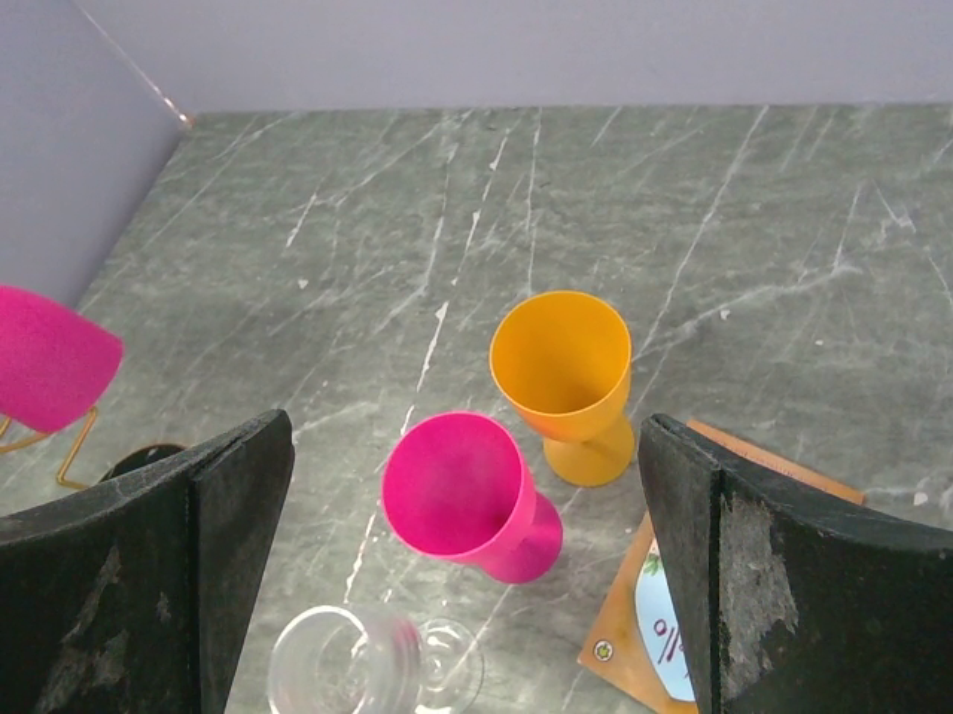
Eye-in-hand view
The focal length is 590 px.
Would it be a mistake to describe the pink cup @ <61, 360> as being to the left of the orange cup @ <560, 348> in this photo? no
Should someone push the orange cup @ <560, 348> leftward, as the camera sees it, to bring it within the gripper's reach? yes
